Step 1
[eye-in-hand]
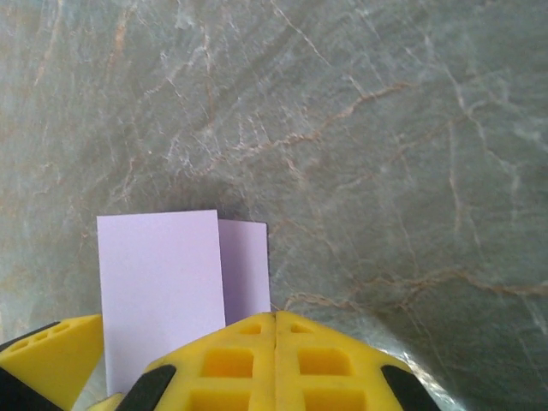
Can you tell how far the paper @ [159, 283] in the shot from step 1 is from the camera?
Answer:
14.4 cm
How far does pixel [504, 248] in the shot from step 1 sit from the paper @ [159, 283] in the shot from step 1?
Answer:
12.6 cm
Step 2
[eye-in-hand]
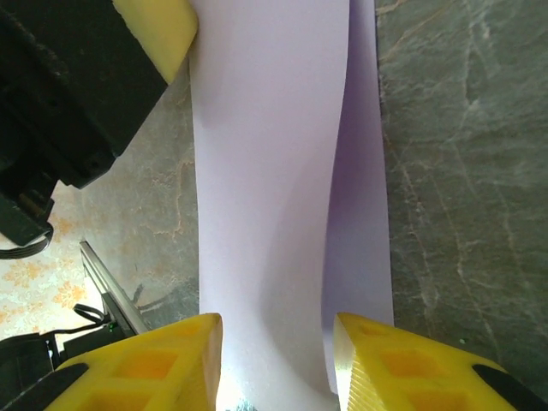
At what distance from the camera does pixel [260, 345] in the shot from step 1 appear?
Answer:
7.2 cm
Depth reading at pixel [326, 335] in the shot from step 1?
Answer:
7.7 cm
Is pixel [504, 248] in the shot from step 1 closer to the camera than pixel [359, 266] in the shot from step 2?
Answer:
yes
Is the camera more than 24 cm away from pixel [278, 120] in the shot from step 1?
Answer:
no
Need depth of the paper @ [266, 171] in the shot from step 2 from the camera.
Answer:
12.7 cm
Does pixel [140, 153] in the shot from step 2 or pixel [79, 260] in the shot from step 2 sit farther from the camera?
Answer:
pixel [79, 260] in the shot from step 2
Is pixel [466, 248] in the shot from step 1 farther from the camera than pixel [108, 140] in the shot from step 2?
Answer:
no
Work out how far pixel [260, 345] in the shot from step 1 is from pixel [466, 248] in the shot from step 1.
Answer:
5.4 cm
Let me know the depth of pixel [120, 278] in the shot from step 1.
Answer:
15.7 cm
